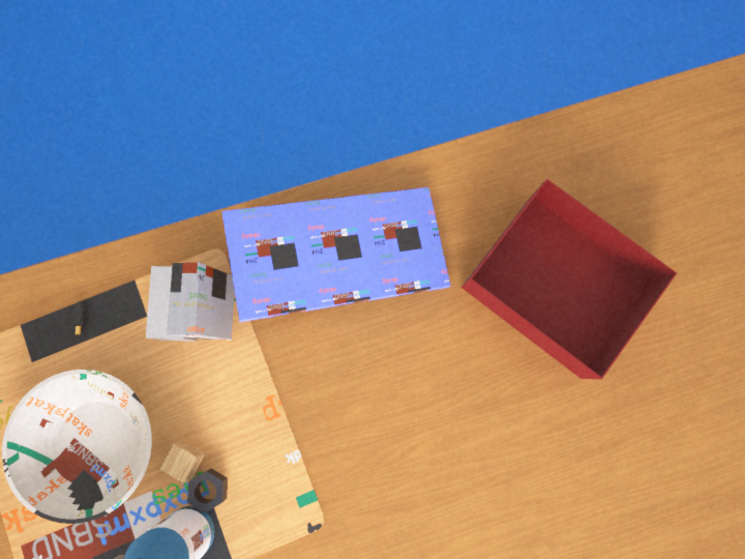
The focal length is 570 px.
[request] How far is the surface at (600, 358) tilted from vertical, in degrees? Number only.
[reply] 1
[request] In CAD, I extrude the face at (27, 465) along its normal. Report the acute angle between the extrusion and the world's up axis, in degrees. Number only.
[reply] 51
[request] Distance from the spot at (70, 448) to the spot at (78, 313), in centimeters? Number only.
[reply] 15
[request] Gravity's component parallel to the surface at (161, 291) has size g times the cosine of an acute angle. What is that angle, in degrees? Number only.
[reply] 90
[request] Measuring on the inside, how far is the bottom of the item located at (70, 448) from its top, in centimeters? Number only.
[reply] 4
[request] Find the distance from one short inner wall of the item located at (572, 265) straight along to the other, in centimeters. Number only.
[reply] 17
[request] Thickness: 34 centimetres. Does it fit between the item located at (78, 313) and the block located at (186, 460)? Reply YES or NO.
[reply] NO
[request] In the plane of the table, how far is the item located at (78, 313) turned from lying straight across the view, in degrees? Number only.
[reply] 90
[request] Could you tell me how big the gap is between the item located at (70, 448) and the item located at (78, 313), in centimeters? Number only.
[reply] 6
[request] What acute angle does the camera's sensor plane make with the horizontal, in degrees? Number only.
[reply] 9
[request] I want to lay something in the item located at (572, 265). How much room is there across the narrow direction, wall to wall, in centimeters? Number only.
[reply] 14
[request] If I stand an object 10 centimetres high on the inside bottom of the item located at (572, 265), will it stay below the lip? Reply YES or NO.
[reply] NO
